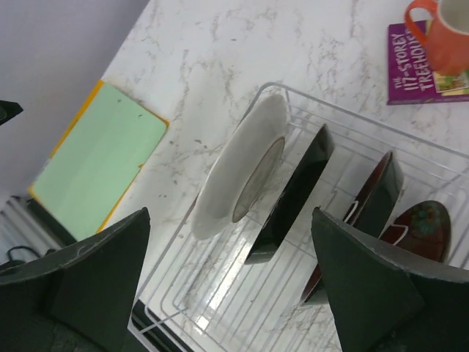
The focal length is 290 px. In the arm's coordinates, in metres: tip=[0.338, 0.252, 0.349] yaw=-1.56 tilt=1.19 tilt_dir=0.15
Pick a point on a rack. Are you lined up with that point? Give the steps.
Rack: at (220, 303)
Spot straight below the gripper: (281, 240)
Gap right in the picture ≈ -0.138 m
Gap up in the picture ≈ -0.085 m
Picture right, in the arm's axes = (cos(yaw), sin(yaw)) = (cos(-1.56), sin(-1.56)) = (0.011, -1.000)
Picture up, in the arm's axes = (-sin(yaw), cos(yaw)) = (1.000, 0.011)
Move = gap right × picture right + gap up × picture up = -0.138 × (0.011, -1.000) + (-0.085) × (1.000, 0.011) = (-0.087, 0.137) m
Target = tip + move = (0.338, 0.252) + (-0.087, 0.137) = (0.251, 0.389) m
Distance to move = √((-0.087)² + 0.137²) = 0.162 m
Lined up (within 0.02 m)? 0.162 ≥ 0.02, so no
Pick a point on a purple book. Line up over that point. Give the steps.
Purple book: at (414, 83)
Spot straight below the gripper: (281, 240)
Gap right in the picture ≈ 0.191 m
Gap up in the picture ≈ 0.234 m
Picture right, in the arm's axes = (cos(yaw), sin(yaw)) = (cos(-1.56), sin(-1.56)) = (0.011, -1.000)
Picture up, in the arm's axes = (-sin(yaw), cos(yaw)) = (1.000, 0.011)
Move = gap right × picture right + gap up × picture up = 0.191 × (0.011, -1.000) + 0.234 × (1.000, 0.011) = (0.236, -0.188) m
Target = tip + move = (0.338, 0.252) + (0.236, -0.188) = (0.574, 0.064) m
Distance to move = √(0.236² + (-0.188)²) = 0.302 m
Lined up already (within 0.02 m)? 0.302 ≥ 0.02, so no
